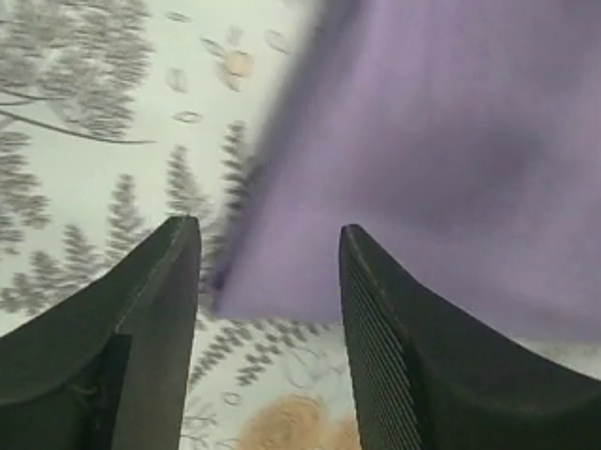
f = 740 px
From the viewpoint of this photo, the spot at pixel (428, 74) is 24 centimetres away.
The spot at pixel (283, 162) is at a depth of 24 centimetres.
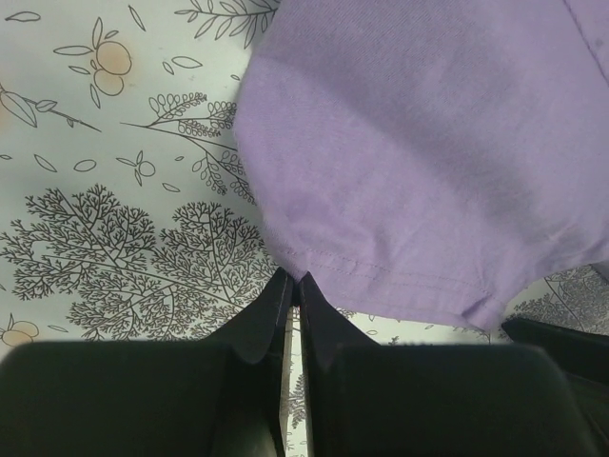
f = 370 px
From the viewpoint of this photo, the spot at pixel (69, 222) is 14 centimetres away.
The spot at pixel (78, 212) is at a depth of 13 centimetres.
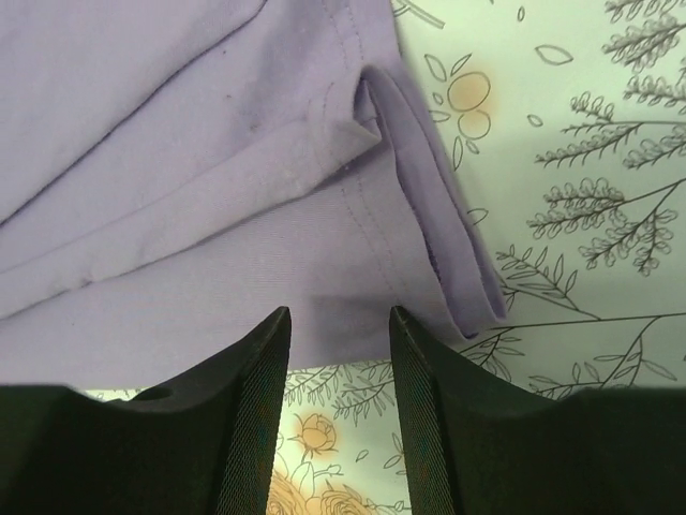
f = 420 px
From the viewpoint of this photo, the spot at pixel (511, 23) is 12 centimetres away.
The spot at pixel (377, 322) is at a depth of 15 centimetres.
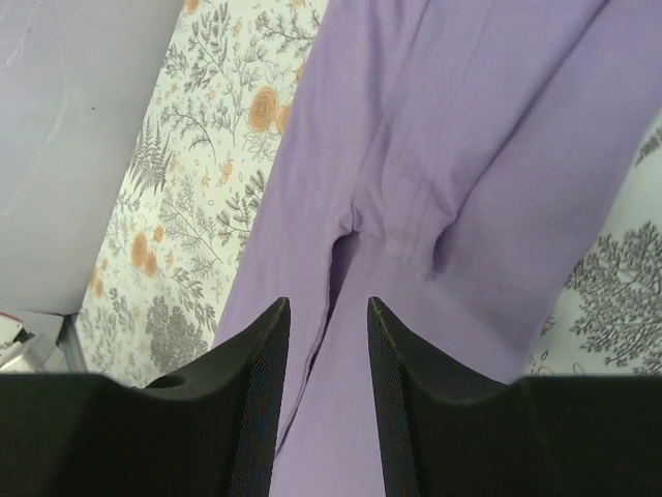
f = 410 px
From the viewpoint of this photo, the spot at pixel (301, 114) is 31 centimetres away.
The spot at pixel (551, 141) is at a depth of 19 centimetres.
